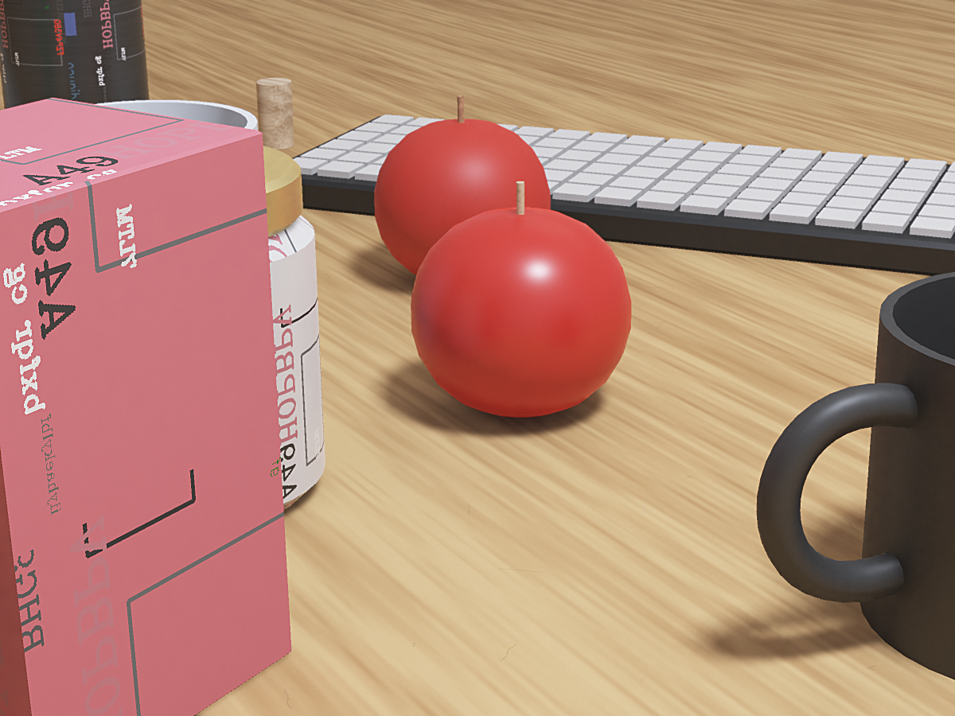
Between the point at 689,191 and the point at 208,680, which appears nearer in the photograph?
the point at 208,680

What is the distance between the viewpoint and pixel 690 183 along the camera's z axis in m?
0.765

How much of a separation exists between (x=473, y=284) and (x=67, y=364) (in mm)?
203

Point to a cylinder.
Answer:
(275, 112)

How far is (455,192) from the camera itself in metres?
0.651

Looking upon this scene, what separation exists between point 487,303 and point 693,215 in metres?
0.223

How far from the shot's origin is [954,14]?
1255 millimetres

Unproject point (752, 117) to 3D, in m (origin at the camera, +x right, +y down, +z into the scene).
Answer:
(0.150, -0.132, 0.958)

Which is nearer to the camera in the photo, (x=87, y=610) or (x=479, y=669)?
(x=87, y=610)

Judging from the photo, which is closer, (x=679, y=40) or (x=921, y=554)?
(x=921, y=554)

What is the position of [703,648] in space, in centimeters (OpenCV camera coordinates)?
(5.5, 7.0, 42.5)

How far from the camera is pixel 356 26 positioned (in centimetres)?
123.9

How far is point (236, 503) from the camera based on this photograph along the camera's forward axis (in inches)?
15.61

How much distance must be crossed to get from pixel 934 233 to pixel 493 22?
608mm

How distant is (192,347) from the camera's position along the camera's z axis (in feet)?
1.228

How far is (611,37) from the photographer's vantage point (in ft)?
3.893

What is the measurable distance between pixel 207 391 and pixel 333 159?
17.61 inches

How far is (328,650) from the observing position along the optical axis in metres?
0.427
